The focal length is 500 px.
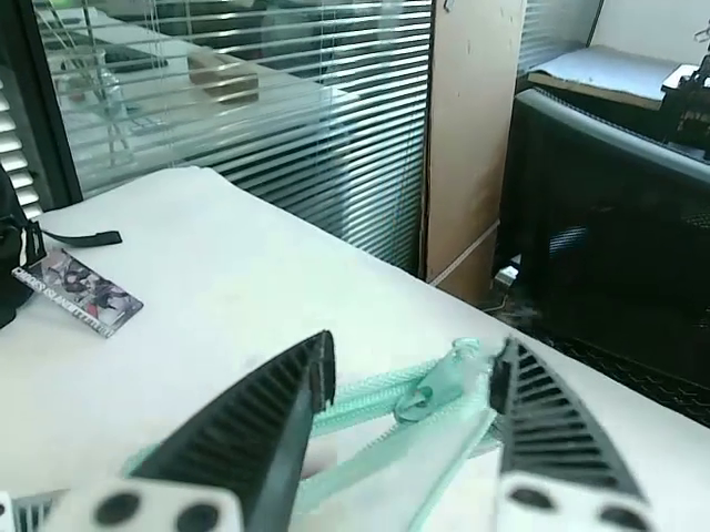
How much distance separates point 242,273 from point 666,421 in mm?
409

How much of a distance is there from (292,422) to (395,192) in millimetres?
1026

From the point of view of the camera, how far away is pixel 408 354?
0.447m

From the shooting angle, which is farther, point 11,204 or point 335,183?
point 335,183

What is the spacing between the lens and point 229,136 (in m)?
0.763

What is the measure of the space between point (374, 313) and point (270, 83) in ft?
1.517

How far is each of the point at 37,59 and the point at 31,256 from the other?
0.729ft

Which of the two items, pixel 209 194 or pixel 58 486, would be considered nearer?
pixel 58 486

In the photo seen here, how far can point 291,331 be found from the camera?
18.06 inches

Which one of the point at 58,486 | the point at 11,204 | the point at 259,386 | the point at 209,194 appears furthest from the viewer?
the point at 209,194

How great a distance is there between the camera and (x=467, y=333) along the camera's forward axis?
0.473 metres

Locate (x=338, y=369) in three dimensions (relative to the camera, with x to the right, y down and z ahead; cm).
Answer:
(-2.4, 8.8, 42.6)

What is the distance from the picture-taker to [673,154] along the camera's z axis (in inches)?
15.34

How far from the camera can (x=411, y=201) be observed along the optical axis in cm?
116.6

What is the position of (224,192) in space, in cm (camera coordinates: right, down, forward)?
(-18.6, -9.7, 65.5)

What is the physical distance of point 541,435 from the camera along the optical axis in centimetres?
9.5

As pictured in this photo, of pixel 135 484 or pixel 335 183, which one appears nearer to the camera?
pixel 135 484

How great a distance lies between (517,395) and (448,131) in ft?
3.221

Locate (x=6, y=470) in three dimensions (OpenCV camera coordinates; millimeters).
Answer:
(-242, 137, 333)

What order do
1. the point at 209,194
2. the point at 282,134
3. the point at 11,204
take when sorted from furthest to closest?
the point at 282,134 > the point at 209,194 > the point at 11,204

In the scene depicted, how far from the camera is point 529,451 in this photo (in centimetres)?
9.0

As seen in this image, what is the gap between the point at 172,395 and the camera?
0.393 meters

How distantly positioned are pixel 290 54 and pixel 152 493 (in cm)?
79.1
